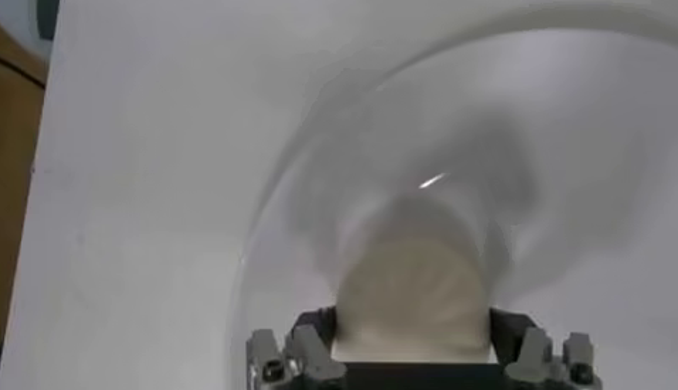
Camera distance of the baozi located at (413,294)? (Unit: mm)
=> The baozi located at (413,294) sits about 221 millimeters away.
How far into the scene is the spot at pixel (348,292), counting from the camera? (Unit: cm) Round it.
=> About 23 centimeters from the camera.
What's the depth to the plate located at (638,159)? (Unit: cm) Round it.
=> Roughly 21 centimeters.
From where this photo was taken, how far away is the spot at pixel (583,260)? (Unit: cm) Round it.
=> About 22 centimeters.
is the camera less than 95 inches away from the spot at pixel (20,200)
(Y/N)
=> Y
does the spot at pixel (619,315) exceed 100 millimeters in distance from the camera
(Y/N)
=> Y
